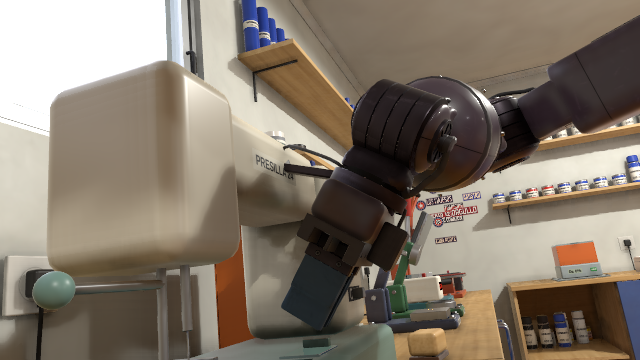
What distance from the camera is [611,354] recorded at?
2.36 m

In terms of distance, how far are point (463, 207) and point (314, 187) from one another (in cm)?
295.7

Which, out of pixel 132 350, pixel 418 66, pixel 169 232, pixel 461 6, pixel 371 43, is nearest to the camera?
pixel 169 232

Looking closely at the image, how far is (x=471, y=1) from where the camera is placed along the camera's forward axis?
2.35 m

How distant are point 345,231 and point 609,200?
10.562ft

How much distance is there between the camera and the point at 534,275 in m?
3.04

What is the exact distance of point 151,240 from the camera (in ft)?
0.82

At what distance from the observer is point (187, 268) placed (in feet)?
0.93

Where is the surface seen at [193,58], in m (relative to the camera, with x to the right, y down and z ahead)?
(-0.343, -0.329, 1.232)

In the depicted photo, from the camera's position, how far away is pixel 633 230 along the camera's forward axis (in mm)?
2894

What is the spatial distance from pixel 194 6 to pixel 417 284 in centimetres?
112.1

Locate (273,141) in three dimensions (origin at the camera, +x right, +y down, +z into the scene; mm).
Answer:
(-43, -36, 424)

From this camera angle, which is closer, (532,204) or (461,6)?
(461,6)

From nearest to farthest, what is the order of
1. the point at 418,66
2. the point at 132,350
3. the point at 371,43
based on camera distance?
1. the point at 132,350
2. the point at 371,43
3. the point at 418,66

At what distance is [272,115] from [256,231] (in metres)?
1.19

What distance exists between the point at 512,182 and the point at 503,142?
2817mm

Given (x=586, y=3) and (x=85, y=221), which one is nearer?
(x=85, y=221)

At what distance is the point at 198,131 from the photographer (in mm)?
283

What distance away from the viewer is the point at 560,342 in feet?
8.77

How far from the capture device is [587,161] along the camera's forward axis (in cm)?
305.1

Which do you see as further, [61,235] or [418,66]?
[418,66]

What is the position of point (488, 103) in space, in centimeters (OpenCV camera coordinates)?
(17.7, -8.0, 47.6)

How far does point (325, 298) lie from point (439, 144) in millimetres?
157
